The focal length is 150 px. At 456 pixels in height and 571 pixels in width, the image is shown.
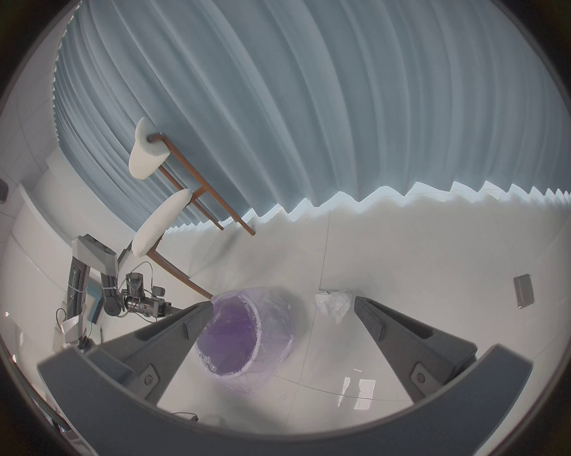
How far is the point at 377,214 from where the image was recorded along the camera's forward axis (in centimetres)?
60.8

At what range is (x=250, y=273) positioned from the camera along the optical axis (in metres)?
0.722

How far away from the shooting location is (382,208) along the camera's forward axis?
2.014ft

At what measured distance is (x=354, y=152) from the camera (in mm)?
493

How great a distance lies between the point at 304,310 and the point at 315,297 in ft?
0.261

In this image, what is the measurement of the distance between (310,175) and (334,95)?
0.328 meters

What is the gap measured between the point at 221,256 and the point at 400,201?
1.016 m

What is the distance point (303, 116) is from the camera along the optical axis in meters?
0.485

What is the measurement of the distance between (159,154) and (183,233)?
3.859 ft

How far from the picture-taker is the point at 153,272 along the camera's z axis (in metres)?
1.218

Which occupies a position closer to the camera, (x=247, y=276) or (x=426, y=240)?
(x=426, y=240)

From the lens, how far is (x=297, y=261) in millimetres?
658

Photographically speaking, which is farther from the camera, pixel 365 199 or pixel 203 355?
pixel 365 199

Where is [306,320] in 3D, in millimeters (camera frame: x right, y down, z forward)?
(74, 319, 485)

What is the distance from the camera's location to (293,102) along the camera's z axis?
17.27 inches

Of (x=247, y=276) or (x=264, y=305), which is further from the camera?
(x=247, y=276)

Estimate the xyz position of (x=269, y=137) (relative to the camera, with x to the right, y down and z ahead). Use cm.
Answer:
(-6.5, -38.3, 58.7)

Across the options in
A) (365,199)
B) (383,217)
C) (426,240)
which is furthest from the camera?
(365,199)

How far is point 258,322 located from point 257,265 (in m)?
0.435

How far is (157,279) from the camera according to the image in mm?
1100

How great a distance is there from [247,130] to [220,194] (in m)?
0.459

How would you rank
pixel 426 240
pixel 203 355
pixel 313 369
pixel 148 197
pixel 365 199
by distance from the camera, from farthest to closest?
1. pixel 148 197
2. pixel 365 199
3. pixel 426 240
4. pixel 313 369
5. pixel 203 355

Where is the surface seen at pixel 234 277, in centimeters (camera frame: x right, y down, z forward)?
(-26.3, 25.1, 75.2)
